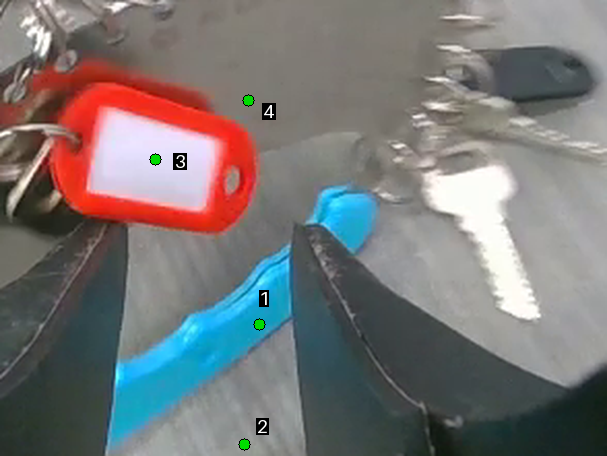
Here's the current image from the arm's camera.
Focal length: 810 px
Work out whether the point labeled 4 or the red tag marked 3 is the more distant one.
the point labeled 4
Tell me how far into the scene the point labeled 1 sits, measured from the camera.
8.5 inches
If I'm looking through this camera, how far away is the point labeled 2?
8.7 inches
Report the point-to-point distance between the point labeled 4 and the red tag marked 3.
1.4 inches
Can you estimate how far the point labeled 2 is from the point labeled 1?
1.3 inches
